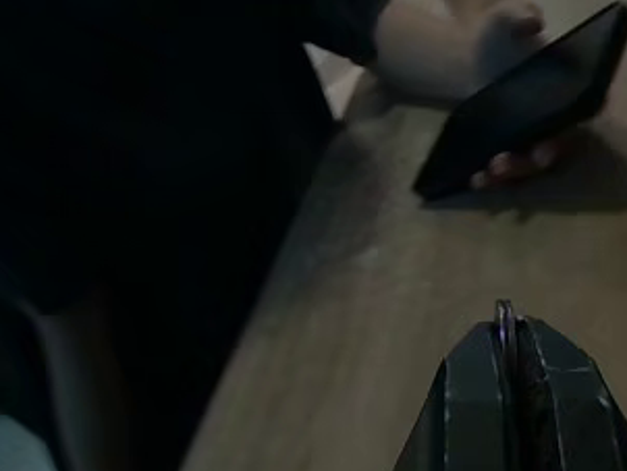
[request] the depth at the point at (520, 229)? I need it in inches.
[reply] The point at (520, 229) sits about 16.7 in away.
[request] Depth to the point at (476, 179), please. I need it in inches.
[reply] Approximately 18.0 in.
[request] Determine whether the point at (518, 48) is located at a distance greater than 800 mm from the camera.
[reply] no
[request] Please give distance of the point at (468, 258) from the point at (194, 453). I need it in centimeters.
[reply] My estimate is 16.9 cm.
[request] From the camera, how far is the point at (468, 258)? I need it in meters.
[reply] 0.430 m, roughly.
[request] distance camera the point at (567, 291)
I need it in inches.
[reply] About 14.0 in from the camera.
